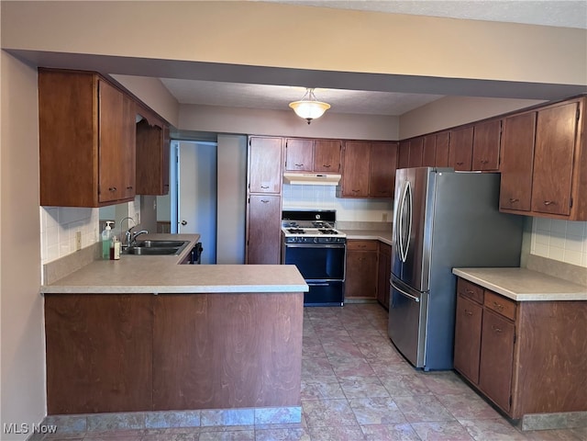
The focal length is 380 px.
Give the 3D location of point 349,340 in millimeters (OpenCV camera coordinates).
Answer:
(564, 1197, 3814)

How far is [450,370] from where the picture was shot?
3225 millimetres

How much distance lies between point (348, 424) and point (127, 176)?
7.44ft

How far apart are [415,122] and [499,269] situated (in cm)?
221

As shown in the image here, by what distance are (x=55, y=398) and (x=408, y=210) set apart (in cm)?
290

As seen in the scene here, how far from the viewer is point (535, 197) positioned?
2688 millimetres

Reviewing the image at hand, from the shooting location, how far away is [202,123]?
15.5 ft

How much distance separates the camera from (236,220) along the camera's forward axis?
5199mm

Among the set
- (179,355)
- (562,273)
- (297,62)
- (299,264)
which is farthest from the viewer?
(299,264)

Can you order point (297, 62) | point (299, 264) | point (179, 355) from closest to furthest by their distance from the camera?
point (297, 62), point (179, 355), point (299, 264)

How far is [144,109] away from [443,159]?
2939mm

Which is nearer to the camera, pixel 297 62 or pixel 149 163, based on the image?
pixel 297 62

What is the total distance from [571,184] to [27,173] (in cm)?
321

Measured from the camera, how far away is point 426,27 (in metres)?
2.06

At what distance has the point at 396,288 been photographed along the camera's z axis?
3602 mm

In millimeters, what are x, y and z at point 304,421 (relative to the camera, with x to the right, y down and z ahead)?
(74, 1302, 2479)

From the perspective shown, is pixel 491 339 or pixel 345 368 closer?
pixel 491 339

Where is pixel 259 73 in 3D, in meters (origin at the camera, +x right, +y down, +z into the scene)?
(-0.19, -0.81, 2.11)

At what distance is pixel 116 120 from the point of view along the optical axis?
2.46 m

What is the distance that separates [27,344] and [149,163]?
2151 millimetres

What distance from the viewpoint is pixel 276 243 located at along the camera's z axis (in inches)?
200

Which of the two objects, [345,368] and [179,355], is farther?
[345,368]

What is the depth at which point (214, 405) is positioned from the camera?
7.89 feet
